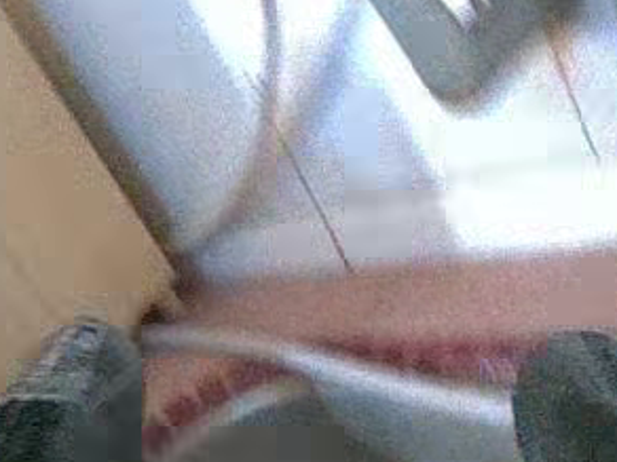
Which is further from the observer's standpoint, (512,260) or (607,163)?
(512,260)

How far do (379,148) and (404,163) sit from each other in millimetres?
15

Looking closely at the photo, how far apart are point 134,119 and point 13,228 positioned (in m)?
0.102

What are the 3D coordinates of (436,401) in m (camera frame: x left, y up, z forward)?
(-0.051, -0.068, 0.336)

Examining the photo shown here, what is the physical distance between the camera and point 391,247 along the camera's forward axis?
17.47 inches

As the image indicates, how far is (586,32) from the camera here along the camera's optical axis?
320 mm

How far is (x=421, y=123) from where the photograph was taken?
0.389m

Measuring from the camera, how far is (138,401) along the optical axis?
9.4cm

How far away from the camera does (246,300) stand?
498 millimetres

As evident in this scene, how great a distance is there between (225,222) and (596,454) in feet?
1.446

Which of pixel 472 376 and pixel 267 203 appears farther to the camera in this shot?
pixel 267 203

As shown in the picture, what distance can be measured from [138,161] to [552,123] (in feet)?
0.890

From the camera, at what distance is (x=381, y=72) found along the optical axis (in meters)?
0.387

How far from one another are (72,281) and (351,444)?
18.7 cm

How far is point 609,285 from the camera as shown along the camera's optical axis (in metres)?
0.338

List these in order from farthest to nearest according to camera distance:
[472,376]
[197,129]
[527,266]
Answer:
[197,129]
[527,266]
[472,376]

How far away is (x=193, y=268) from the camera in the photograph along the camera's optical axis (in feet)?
1.829

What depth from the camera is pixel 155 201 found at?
0.542 meters

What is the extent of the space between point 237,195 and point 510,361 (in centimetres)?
21.0

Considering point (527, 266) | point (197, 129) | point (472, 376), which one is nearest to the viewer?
point (472, 376)

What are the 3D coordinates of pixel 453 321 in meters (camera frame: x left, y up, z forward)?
(-0.063, -0.040, 0.373)

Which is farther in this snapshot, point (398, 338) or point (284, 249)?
point (284, 249)

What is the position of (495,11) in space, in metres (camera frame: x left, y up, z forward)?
(-0.060, 0.070, 0.283)
